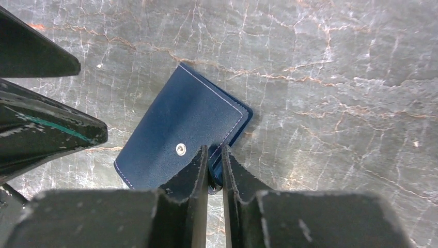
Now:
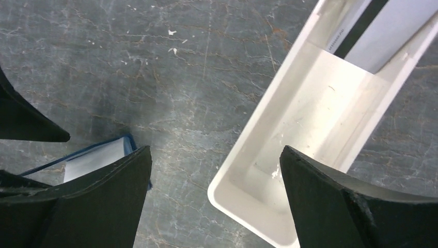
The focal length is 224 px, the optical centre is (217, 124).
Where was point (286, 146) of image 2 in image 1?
on the gripper
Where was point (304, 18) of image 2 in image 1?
out of view
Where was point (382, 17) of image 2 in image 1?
out of view
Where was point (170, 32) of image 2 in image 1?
out of view
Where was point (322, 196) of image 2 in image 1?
on the gripper
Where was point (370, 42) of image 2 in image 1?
out of view
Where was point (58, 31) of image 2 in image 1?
out of view
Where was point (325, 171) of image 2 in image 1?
on the gripper
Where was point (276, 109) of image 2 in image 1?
out of view
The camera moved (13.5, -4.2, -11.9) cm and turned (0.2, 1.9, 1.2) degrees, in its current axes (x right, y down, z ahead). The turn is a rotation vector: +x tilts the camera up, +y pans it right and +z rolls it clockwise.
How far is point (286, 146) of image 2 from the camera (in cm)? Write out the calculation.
Same point in image 1: it moves with the camera, so can't triangulate
Estimated depth ≈ 14.2 cm
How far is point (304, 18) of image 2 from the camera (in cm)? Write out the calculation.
Same point in image 1: out of view, so can't triangulate
Estimated depth ≈ 26.1 cm
